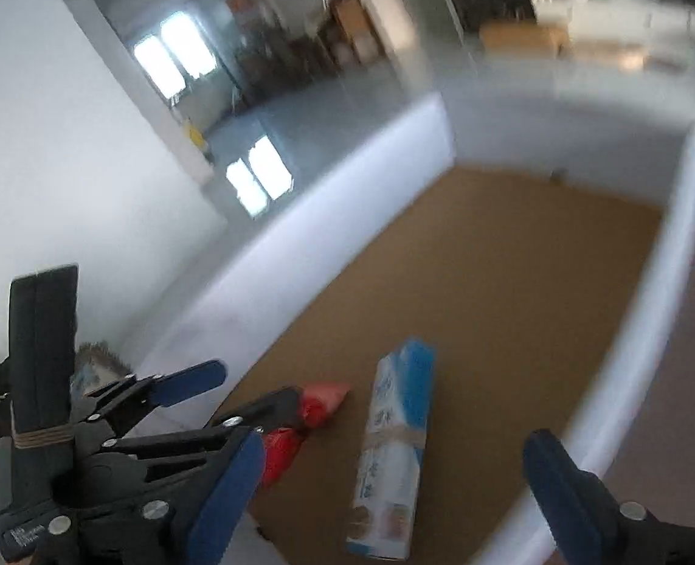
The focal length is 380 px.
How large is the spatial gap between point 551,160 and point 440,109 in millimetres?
142

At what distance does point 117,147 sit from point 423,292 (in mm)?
1611

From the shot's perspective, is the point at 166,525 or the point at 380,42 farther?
the point at 380,42

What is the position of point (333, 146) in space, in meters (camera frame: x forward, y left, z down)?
(2.233, 0.101, -0.846)

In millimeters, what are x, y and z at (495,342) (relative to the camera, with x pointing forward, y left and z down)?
(267, -113, 44)

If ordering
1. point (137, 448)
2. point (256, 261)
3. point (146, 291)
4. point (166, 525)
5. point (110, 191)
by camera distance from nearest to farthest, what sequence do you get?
point (166, 525) < point (137, 448) < point (256, 261) < point (110, 191) < point (146, 291)

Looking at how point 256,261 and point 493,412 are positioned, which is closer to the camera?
point 493,412

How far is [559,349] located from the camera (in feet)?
0.775

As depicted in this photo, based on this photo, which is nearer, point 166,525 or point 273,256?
point 166,525

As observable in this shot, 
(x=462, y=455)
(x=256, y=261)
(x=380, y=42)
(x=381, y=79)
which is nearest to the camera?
(x=462, y=455)

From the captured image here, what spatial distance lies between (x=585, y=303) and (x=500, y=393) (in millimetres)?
102

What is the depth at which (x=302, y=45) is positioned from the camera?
3811 millimetres

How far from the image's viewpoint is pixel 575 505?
2.43 inches

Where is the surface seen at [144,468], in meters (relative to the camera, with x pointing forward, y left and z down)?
(0.112, 0.078, 0.065)

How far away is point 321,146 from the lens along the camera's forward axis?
7.638 ft

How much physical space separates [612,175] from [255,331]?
39.2 centimetres

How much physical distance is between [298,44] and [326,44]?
36.1cm

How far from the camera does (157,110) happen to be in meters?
2.777

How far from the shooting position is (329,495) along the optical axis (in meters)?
0.242

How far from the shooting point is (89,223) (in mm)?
1353

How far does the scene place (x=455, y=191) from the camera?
1.365 feet

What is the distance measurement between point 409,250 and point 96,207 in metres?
1.556

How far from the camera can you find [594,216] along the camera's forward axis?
299 millimetres
